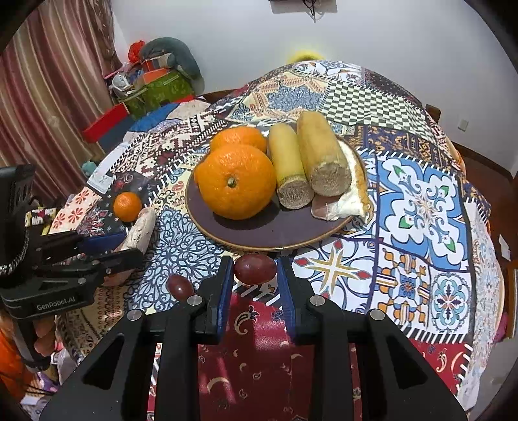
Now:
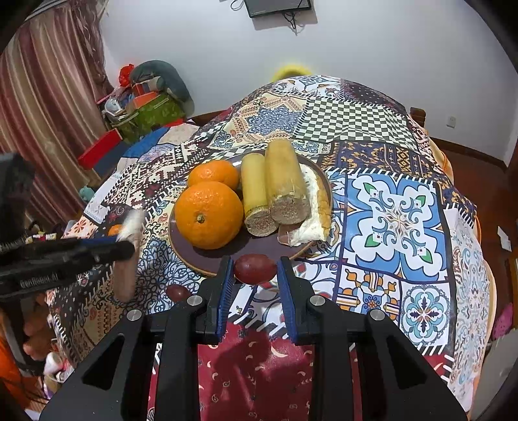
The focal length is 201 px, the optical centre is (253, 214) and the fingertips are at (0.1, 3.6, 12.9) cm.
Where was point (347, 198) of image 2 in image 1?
[379, 178]
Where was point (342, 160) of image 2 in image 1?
[370, 142]
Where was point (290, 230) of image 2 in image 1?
[327, 202]
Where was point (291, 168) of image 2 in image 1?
[331, 138]
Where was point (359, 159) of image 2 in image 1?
[386, 143]
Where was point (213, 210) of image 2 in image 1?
[247, 175]
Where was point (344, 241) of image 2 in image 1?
[379, 220]
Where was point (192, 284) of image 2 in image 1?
[213, 258]
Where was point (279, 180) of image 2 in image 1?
[322, 147]
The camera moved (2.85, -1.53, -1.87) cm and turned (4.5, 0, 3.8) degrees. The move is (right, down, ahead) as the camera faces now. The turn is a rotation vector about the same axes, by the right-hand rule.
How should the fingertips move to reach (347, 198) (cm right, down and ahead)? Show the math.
Match in image 1: (379, 178)
Lens distortion: too large to triangulate
Depth by eye: about 20.3 cm
Right of the camera: about 10.4 cm
Down from the camera: about -1.8 cm
From the fingertips = (right, down, depth) - fingertips = (10.4, -1.8, 20.3) - (0.1, 3.6, 12.9) = (10.3, -5.4, 7.4) cm
Would closing now pinch that exact spot? no
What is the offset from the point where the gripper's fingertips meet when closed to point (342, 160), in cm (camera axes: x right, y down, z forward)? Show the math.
Match in image 1: (370, 142)
Lens distortion: too large to triangulate
Depth by eye: about 25.4 cm
Right of the camera: about 12.5 cm
Down from the camera: about -7.6 cm
From the fingertips = (right, down, depth) - fingertips = (12.5, -7.6, 25.4) - (0.1, 3.6, 12.9) = (12.4, -11.2, 12.5) cm
Would closing now pinch that exact spot? no
